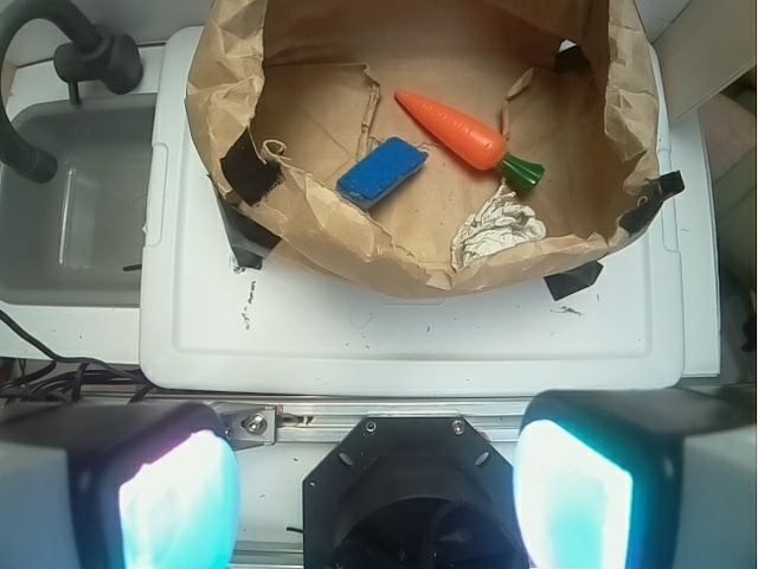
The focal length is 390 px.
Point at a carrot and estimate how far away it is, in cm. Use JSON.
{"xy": [456, 132], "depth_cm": 27.5}
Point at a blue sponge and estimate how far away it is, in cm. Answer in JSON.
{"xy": [383, 172], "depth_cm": 25.9}
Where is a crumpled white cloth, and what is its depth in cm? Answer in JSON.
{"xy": [495, 229], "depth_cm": 24.7}
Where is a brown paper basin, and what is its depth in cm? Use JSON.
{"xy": [224, 95], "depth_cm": 18.7}
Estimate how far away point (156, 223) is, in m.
0.30
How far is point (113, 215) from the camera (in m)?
0.32
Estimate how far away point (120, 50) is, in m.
0.29
